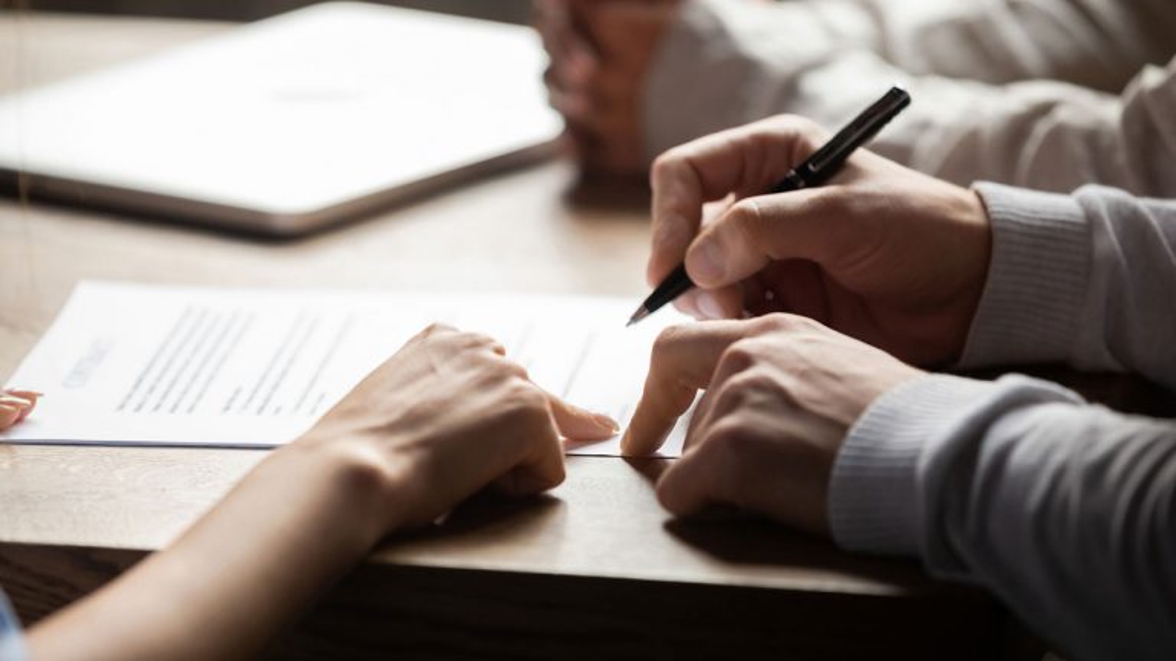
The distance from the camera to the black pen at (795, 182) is 82.6 cm.
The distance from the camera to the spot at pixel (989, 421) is 67.6 cm.
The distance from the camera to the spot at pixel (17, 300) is 87.7 cm.
